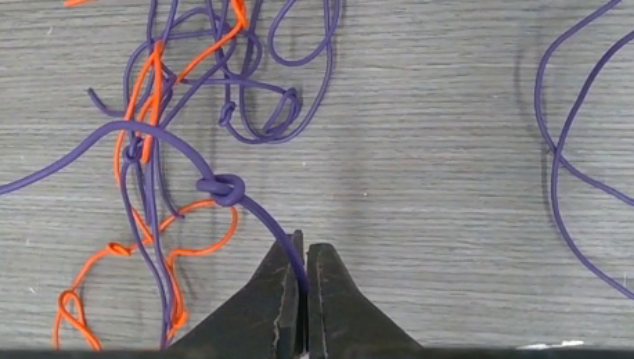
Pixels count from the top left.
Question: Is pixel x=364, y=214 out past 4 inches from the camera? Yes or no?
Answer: Yes.

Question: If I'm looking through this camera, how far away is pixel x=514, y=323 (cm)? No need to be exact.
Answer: 22 centimetres.

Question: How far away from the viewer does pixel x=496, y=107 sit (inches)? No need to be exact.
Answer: 9 inches.

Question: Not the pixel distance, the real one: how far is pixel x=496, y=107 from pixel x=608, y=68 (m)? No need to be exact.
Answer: 0.04 metres.

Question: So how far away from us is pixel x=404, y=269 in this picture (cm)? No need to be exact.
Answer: 23 centimetres.

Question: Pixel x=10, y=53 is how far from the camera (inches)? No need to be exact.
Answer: 10 inches.

